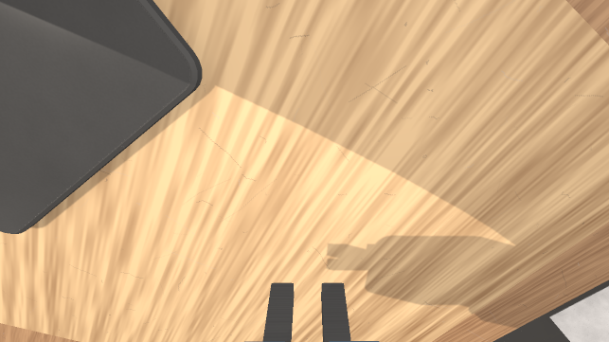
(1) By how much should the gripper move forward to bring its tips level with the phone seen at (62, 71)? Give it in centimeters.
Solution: I'd say 2.9 cm.
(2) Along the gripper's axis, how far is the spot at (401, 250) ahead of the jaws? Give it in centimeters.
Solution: That'd be 3.3 cm.
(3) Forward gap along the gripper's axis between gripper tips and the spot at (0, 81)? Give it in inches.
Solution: 1.2 in from the fingertips.
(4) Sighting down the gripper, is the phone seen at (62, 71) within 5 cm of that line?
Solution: No
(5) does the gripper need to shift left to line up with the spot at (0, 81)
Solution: Yes
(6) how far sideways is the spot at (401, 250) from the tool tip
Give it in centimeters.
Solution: About 5.6 cm to the right, I think.
